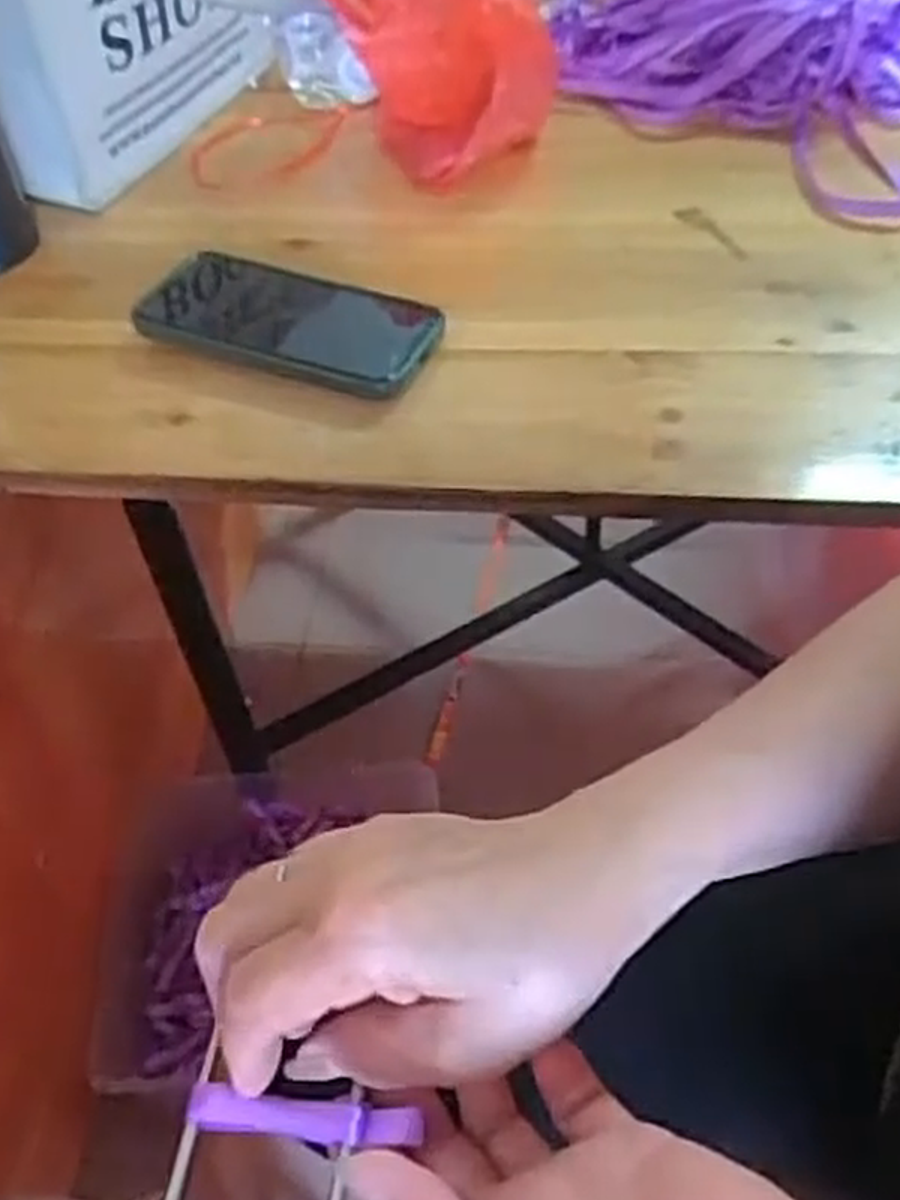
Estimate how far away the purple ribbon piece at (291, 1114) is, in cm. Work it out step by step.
Endpoints: (186, 1109), (425, 1134)
Physical span ~ 7.2 cm
Span in the image = sqrt((425 - 186)**2 + (1134 - 1109)**2) = 240 px
Focal length ~ 1140 px
Distance from the camera = focal length * physical span / span in the image = 1140 * 7.2 / 240 = 34.2 cm
